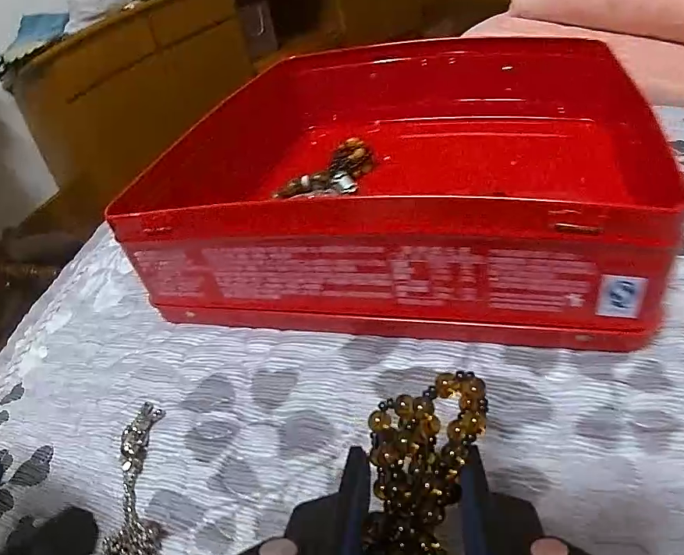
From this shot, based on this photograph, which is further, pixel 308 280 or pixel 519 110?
pixel 519 110

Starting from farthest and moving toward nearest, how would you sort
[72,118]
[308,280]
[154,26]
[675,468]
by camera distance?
1. [154,26]
2. [72,118]
3. [308,280]
4. [675,468]

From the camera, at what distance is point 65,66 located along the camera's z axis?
1203 mm

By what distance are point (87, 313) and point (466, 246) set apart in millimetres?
237

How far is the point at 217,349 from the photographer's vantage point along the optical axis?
8.62 inches

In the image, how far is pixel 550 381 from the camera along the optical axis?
0.535 feet

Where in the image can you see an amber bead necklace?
(423, 451)

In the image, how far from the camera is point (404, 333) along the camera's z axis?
19.4 centimetres

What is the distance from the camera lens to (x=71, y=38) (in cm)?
117.6

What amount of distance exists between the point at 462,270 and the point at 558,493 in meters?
0.08

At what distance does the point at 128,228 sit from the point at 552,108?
0.29 metres

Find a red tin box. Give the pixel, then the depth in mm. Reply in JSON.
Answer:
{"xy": [404, 284], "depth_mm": 176}

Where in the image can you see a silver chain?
[135,490]

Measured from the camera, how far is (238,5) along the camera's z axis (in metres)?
1.72

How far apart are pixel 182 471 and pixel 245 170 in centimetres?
21.1

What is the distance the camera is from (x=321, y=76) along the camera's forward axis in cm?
36.2

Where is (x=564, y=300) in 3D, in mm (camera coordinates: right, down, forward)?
(78, 7, 157)

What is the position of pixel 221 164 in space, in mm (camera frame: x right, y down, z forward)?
(-79, -74, 297)

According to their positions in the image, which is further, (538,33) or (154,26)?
(154,26)

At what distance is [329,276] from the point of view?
185mm
